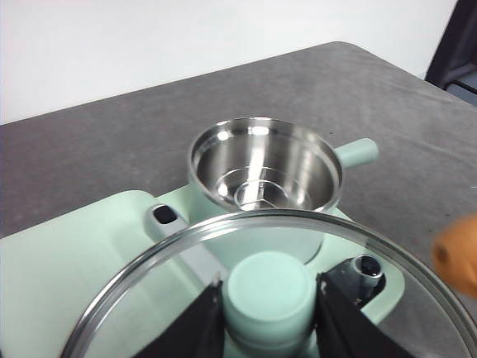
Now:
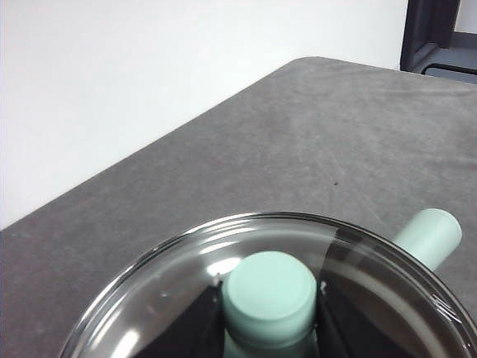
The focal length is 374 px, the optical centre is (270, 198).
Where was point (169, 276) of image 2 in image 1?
[234, 118]
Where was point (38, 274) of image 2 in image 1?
[131, 128]
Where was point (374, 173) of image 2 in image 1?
[359, 133]
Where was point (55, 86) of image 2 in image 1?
[167, 12]
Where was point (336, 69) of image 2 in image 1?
[363, 57]
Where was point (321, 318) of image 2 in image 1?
on the gripper
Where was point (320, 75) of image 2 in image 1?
[349, 59]
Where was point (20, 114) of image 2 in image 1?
[141, 24]
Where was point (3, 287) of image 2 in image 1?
[109, 129]
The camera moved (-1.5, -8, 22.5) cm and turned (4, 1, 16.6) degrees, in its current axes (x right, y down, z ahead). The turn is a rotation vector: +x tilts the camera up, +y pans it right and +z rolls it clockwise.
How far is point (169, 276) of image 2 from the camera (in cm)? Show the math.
In image 1: (234, 118)
Lens distortion: small
Corrected for the turn = (234, 118) rotated by (-4, -1, -16.6) degrees = (210, 159)
Parallax in y = 159 - 276 = -117 px
Pixels from centre = 159 - 198 = -39 px
Depth = (focal length · move down - pixels from centre · move ahead) / parallax = (374 · (-8) - (-39) · 22.5) / (-117) = (-2992 - (-877.5)) / (-117) = -2114.5 / (-117) = 18.1 cm
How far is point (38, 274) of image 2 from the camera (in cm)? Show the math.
In image 1: (131, 128)
Lens distortion: small
Corrected for the turn = (131, 128) rotated by (-4, -1, -16.6) degrees = (114, 197)
Parallax in y = 197 - 274 = -77 px
Pixels from centre = 197 - 198 = -1 px
Depth = (focal length · move down - pixels from centre · move ahead) / parallax = (374 · (-8) - (-1) · 22.5) / (-77) = (-2992 - (-22.5)) / (-77) = -2969.5 / (-77) = 38.6 cm
